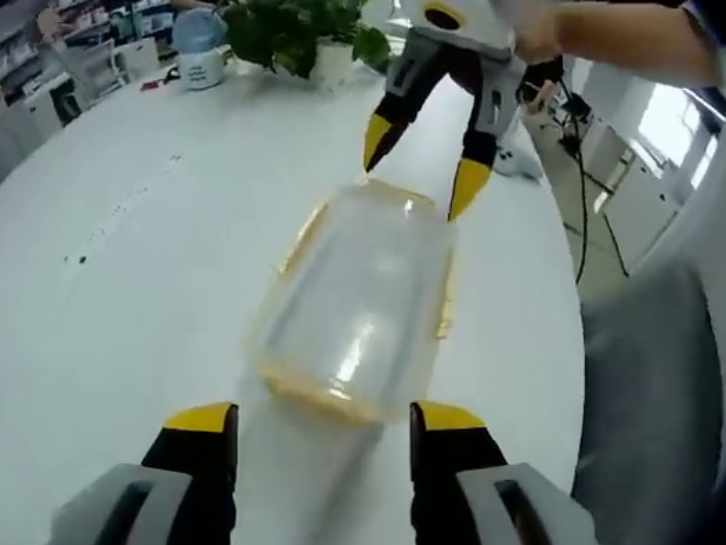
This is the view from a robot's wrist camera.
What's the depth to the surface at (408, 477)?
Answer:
17.9 centimetres
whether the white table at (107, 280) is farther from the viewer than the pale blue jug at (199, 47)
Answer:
no
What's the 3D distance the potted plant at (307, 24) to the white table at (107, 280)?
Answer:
51.7 centimetres
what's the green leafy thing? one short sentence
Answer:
It's a plant in a white pot.
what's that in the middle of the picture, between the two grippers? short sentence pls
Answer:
It's a clear, box-like plastic container with yellowish tape-like edging.
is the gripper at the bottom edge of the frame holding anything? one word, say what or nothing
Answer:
Nothing
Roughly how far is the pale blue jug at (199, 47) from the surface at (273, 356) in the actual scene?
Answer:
68.0 centimetres
